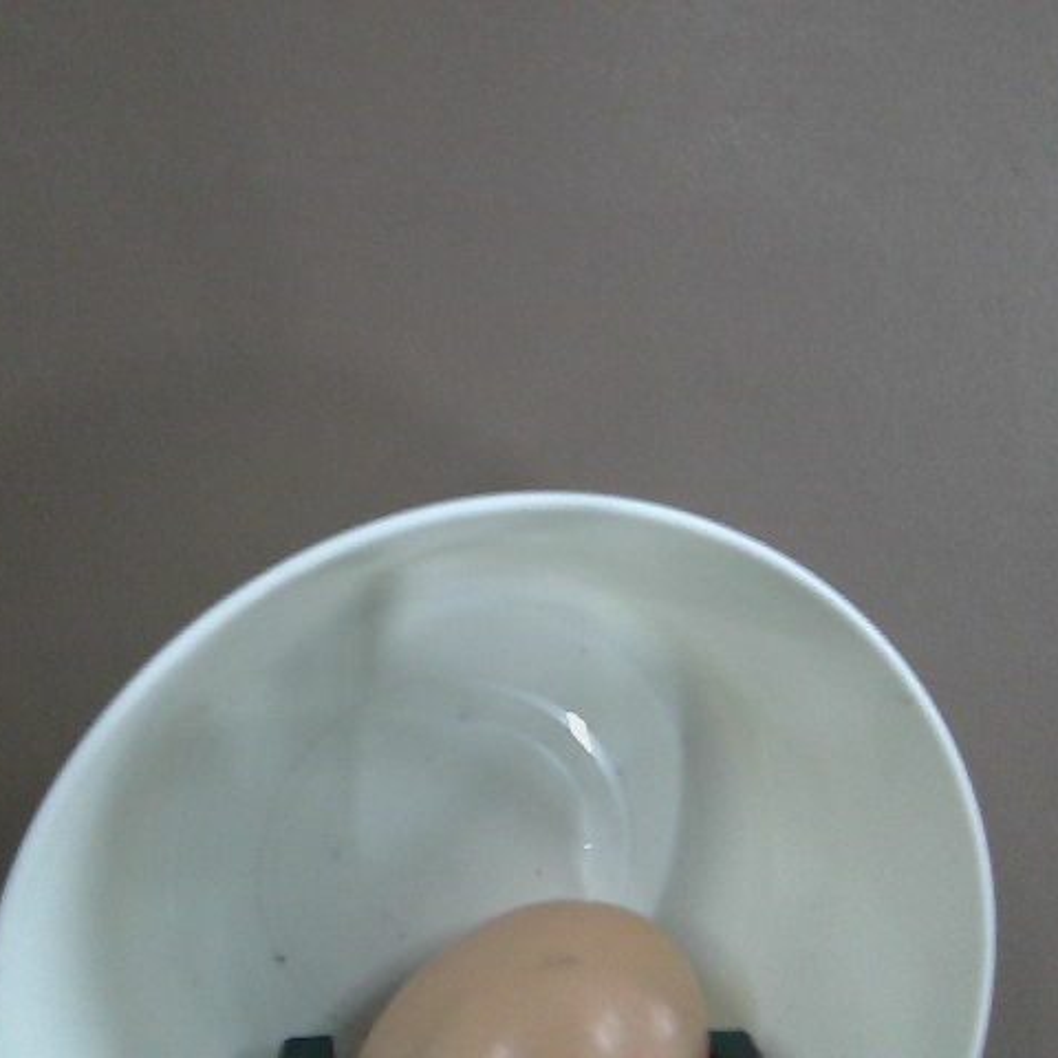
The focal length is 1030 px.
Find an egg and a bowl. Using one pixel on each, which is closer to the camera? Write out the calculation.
Egg: at (563, 979), depth ~ 14.5 cm
Bowl: at (479, 706), depth ~ 16.6 cm
Comparison: 14.5 < 16.6
Answer: egg
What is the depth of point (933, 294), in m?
0.18
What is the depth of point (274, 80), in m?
0.17
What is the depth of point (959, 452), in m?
0.18
